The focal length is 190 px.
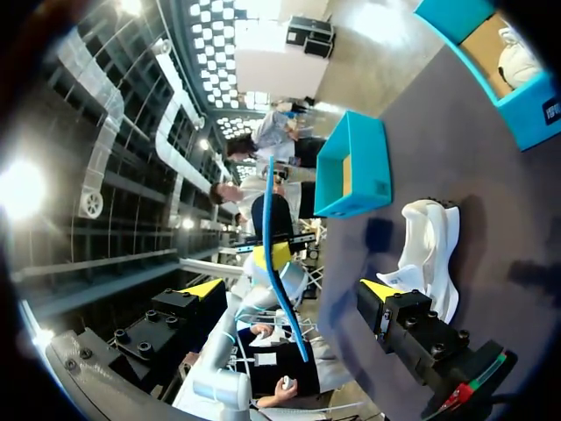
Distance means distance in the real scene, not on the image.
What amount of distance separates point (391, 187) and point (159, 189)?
6.49 metres

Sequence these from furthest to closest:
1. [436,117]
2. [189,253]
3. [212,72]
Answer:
1. [189,253]
2. [212,72]
3. [436,117]

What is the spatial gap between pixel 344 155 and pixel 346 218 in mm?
300

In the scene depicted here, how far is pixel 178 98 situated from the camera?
159.67 inches

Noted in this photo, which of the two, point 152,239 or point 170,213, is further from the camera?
point 170,213

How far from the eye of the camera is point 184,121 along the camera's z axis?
499.2 cm

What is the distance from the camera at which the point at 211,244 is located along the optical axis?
23.959 ft

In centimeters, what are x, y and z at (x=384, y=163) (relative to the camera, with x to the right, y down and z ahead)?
(28.1, -16.1, 50.4)

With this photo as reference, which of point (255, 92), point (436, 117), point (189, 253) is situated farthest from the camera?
point (189, 253)

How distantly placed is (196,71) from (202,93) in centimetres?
111.0

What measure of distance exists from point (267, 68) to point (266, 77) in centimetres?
38.8

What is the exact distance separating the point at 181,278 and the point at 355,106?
310.39 inches

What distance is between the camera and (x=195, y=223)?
6918 millimetres

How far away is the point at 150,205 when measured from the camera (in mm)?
4579

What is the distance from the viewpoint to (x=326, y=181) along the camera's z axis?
848 millimetres

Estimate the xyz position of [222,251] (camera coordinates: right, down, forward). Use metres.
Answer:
(-2.896, 1.455, 7.083)

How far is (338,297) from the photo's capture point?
0.77m

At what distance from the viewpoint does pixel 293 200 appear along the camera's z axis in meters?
1.71

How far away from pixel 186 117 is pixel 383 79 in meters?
6.13

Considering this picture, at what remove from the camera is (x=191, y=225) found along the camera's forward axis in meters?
6.69

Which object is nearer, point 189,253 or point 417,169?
point 417,169

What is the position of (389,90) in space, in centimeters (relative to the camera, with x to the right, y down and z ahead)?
(109.6, -141.7, 152.7)

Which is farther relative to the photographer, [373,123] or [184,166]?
[184,166]
